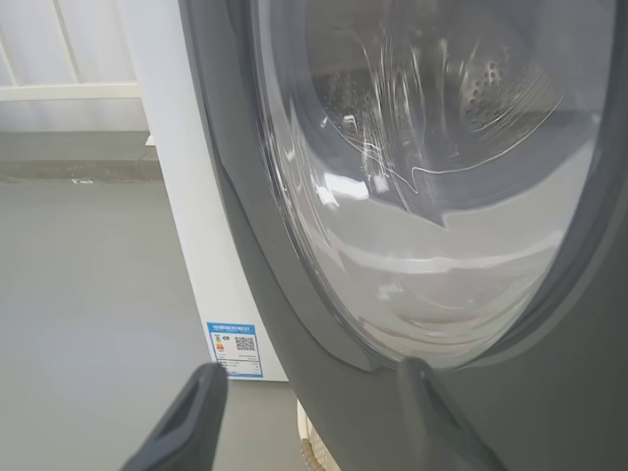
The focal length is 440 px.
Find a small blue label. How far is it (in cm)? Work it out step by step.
Pixel: (236, 347)
Endpoints: (214, 354), (258, 346)
Span in pixels = √((258 − 214)² + (354 − 346)²) = 45 px
Physical span ≈ 6.4 cm
Depth = focal length × physical span ÷ span in pixels = 440 × 6.4 ÷ 45 = 62.6 cm
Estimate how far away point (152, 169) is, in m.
1.253
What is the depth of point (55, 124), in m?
1.327
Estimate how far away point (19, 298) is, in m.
0.859
